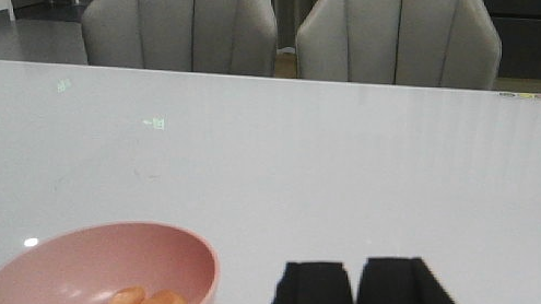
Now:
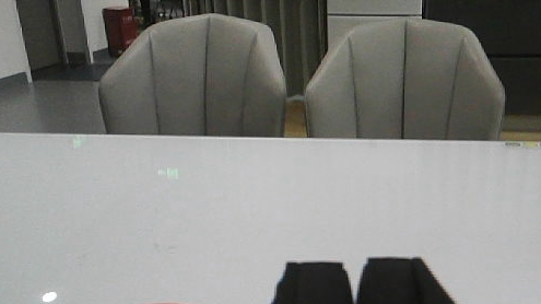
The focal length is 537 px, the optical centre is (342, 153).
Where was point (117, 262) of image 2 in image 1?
[94, 187]
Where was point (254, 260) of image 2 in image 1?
[237, 191]
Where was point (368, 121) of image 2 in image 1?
[360, 68]
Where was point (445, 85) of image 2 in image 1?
[440, 35]
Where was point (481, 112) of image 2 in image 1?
[476, 63]
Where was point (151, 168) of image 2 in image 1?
[133, 100]
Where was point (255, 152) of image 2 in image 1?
[242, 89]
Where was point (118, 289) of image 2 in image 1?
[95, 212]
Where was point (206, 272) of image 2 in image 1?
[186, 201]
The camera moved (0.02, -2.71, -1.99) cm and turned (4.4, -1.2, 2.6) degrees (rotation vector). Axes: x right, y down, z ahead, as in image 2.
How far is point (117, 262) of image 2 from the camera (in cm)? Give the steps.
In image 1: (94, 187)
Lens distortion: small
Without the rotation = (94, 187) rotated by (-4.4, 1.2, -2.6) degrees = (108, 239)
Disparity in y = 239 − 262 = -23 px
Pixels from centre = 239 − 153 = 86 px
Depth = (focal length × move down − pixels from centre × move ahead) ÷ disparity = (537 × (-2.71) − 86 × (-1.99)) ÷ (-23) = (-1455.27 − (-171.14)) ÷ (-23) = -1284.13 ÷ (-23) = 55.8 cm
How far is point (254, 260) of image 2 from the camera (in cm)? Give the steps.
In image 1: (237, 191)
Lens distortion: small
Without the rotation = (237, 191) rotated by (-4.4, 1.2, -2.6) degrees = (251, 237)
Disparity in y = 237 − 260 = -23 px
Pixels from centre = 237 − 153 = 84 px
Depth = (focal length × move down − pixels from centre × move ahead) ÷ disparity = (537 × (-2.71) − 84 × (-1.99)) ÷ (-23) = (-1455.27 − (-167.16)) ÷ (-23) = -1288.11 ÷ (-23) = 56.0 cm
